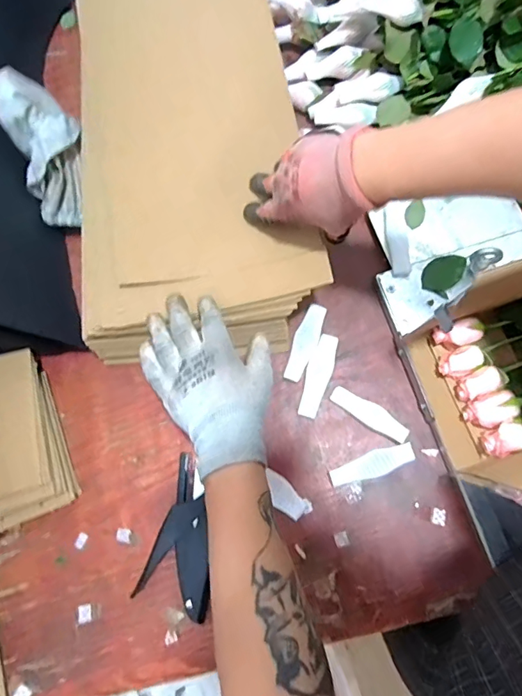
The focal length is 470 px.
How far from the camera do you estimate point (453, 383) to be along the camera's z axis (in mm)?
491

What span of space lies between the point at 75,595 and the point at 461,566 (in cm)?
39.2

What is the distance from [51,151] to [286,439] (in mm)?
407

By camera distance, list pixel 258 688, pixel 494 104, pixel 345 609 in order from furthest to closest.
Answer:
pixel 345 609 > pixel 258 688 > pixel 494 104

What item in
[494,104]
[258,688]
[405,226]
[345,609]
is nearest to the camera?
[494,104]

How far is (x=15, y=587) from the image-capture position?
1.665ft

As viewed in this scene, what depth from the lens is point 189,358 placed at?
1.384 feet

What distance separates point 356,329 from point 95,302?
286mm

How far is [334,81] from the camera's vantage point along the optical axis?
2.023ft

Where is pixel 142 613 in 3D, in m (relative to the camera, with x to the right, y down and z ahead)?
(-0.116, 0.263, 0.491)

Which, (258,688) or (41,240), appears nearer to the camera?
(258,688)

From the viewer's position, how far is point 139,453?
0.52 m

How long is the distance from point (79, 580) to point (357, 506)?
0.30m

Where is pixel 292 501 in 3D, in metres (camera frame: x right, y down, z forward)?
(0.033, 0.154, 0.484)

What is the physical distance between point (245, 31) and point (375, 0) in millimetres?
161

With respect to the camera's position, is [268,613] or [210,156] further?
[210,156]

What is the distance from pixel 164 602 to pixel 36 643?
132mm

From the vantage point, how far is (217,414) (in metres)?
0.40

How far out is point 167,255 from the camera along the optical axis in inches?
19.28

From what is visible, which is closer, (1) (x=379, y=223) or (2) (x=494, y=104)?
(2) (x=494, y=104)

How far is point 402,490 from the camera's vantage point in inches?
19.63

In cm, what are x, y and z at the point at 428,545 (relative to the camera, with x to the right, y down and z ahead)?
(17.2, 20.1, 48.5)

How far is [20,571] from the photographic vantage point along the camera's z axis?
1.677ft
